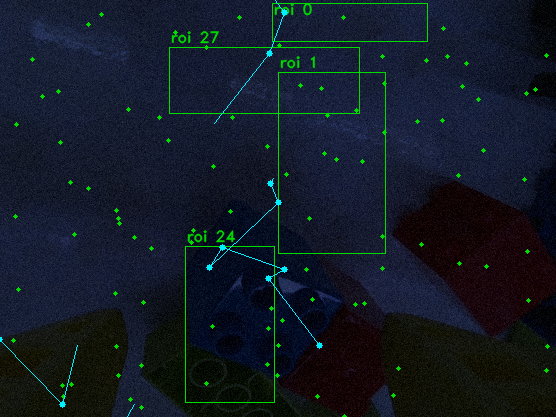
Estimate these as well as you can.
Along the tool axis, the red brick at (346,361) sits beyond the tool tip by 8 mm.
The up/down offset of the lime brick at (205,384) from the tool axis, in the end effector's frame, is 40 mm down.
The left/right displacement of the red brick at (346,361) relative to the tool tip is 28 mm right.
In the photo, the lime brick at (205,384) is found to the left of the gripper.
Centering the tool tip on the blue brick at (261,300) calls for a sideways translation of 2 mm right.
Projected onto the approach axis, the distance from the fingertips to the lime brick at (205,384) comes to 14 mm.
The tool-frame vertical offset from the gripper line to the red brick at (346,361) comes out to 21 mm down.
